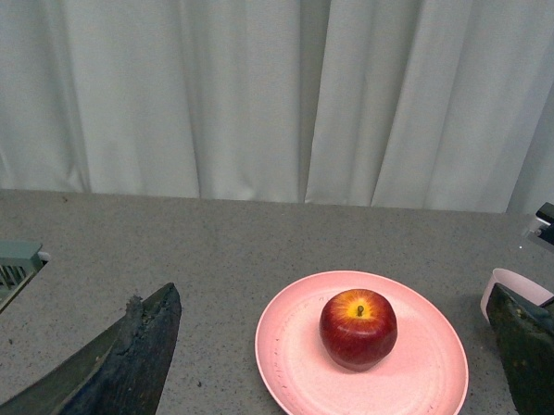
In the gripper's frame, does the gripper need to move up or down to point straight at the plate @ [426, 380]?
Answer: Go down.
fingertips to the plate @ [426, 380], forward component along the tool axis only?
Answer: Something like 17.6 centimetres.
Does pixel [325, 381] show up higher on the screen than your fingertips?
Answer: Nope.
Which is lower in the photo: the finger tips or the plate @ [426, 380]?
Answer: In the photo, the plate @ [426, 380] appears lower than the finger tips.
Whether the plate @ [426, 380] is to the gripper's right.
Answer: yep
